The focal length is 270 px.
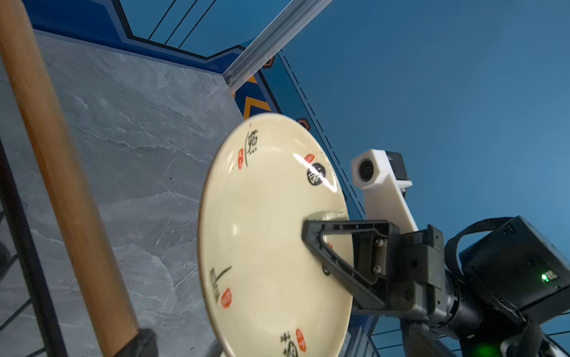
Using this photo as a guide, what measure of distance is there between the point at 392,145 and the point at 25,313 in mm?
650

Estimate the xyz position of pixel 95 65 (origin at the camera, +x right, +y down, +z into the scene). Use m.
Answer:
(-0.297, -0.164, 0.427)

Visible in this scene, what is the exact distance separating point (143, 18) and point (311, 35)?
0.37 metres

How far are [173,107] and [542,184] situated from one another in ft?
2.36

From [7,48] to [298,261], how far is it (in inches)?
8.21

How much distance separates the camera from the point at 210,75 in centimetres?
67.1

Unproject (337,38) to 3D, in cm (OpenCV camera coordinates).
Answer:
(12.3, -30.8, 65.2)

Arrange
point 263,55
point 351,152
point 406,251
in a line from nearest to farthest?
point 406,251, point 351,152, point 263,55

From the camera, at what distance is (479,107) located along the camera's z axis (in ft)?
1.80

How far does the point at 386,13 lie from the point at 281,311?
637 millimetres

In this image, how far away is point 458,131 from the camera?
0.57 meters

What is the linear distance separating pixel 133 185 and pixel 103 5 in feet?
0.88

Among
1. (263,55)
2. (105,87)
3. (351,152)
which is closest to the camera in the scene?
(105,87)

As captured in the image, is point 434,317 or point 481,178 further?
point 481,178

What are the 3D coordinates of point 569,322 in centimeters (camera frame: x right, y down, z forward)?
(55.6, 26.3, 52.4)

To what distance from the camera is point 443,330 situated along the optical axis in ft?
0.78

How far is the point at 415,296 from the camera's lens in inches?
7.30

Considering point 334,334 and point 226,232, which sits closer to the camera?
point 226,232

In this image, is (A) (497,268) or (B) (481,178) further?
(B) (481,178)

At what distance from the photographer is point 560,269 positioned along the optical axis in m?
0.20

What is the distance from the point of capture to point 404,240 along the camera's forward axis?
22.6 cm

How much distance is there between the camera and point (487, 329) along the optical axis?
0.792 ft

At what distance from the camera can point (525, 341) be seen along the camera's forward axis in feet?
0.73
